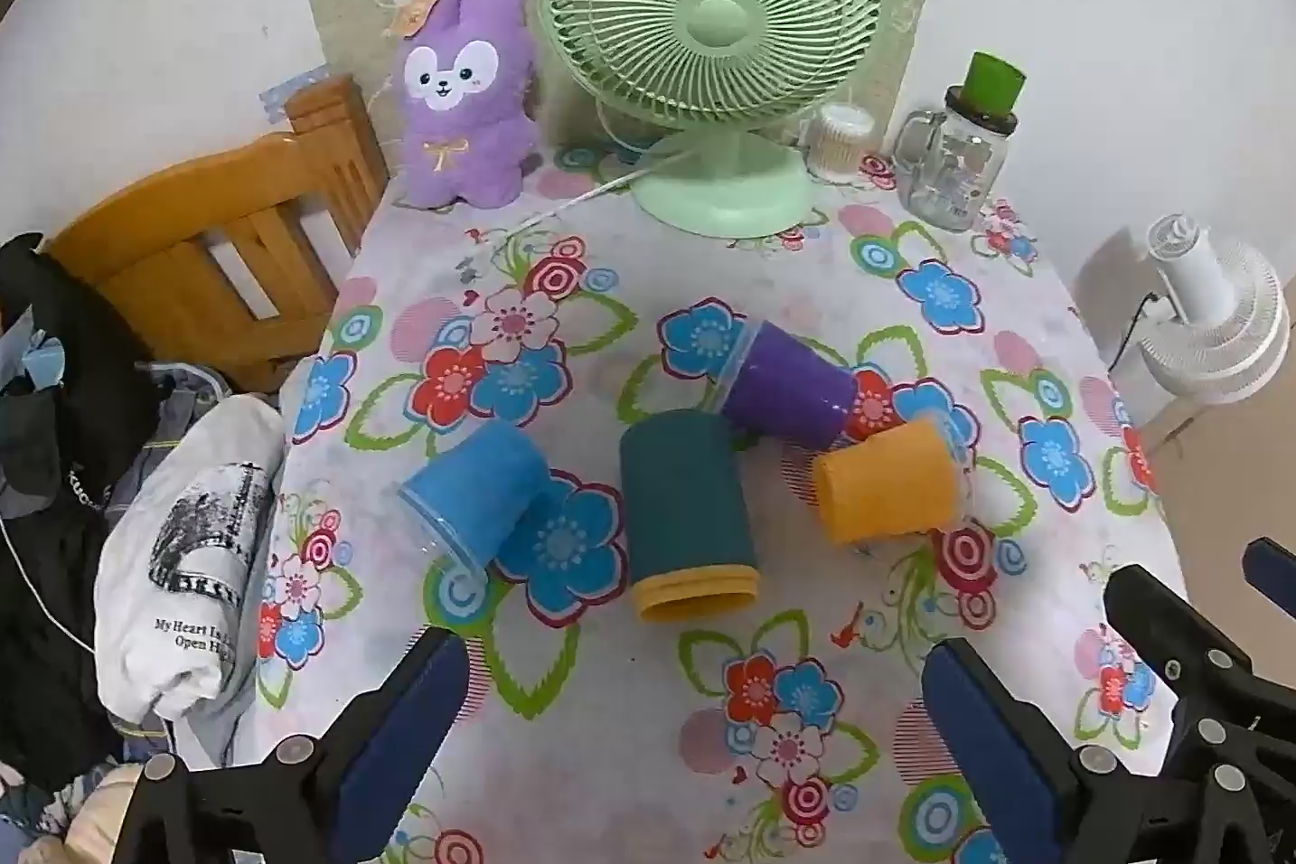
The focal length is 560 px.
- From the camera's view, the space between the orange cup at [900, 483] and the green desk fan lies on which side of the green desk fan, left or right?
(A) left
(B) right
- (B) right
- If a grayscale depth render shows close things white and distant things black, which would be whiter, the orange cup at [900, 483] or the cotton-swab jar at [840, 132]?
(A) the orange cup
(B) the cotton-swab jar
- (A) the orange cup
- After the wrist spins the camera half a turn around its viewing axis, where would the cotton-swab jar be relative to the purple plush toy: left or right?
(A) right
(B) left
- (B) left
- Measuring x from the photo's centre, increasing to the right, is the orange cup at [900, 483]'s horizontal error positive or negative?
(A) negative
(B) positive
- (B) positive
- Pulled directly away from the camera, would the cotton-swab jar lead the way ahead of the green desk fan?
(A) no
(B) yes
- (B) yes
- If a plate must go to the right of both the purple plush toy and the cotton-swab jar in the image, which one must it go beside, the purple plush toy or the cotton-swab jar?
(A) the cotton-swab jar
(B) the purple plush toy
- (A) the cotton-swab jar
